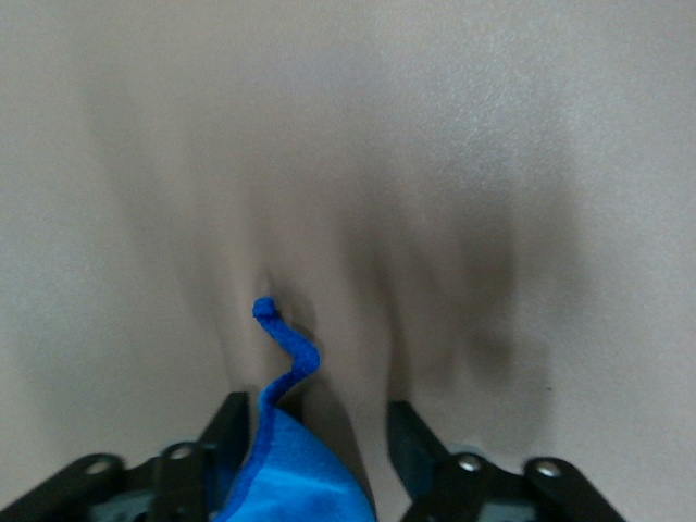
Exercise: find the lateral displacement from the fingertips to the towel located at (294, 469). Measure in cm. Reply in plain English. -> The lateral offset of the towel located at (294, 469) from the gripper fingertips is 0.8cm left.
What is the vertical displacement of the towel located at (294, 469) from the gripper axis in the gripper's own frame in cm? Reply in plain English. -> The up/down offset of the towel located at (294, 469) from the tool axis, in the gripper's own frame, is 0.3cm down.
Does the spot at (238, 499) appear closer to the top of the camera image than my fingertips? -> No.
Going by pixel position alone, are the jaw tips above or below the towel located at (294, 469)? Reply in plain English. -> The jaw tips appear above the towel located at (294, 469) in the photo.
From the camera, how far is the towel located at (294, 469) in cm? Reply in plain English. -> From the viewpoint of this photo, the towel located at (294, 469) is 13.4cm away.
